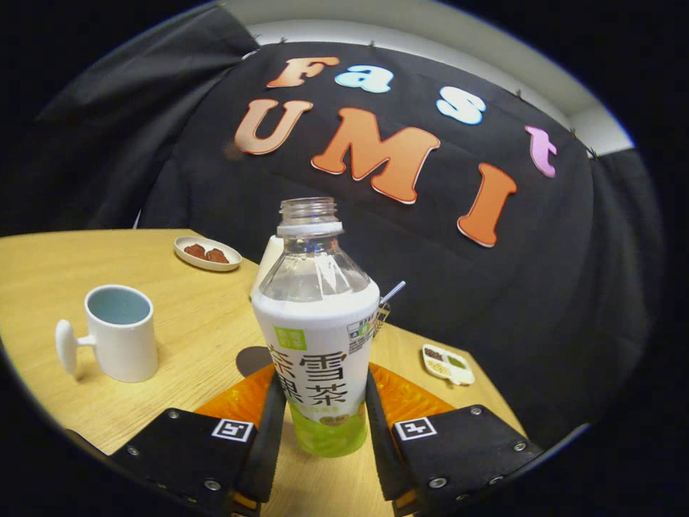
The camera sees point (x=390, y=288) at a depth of 26.6 in.
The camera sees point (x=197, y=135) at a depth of 29.0 in.
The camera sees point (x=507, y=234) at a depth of 24.2 in.
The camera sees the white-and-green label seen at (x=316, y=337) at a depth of 3.2 in.
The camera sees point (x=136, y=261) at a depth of 12.8 in.
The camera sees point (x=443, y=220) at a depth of 25.1 in.
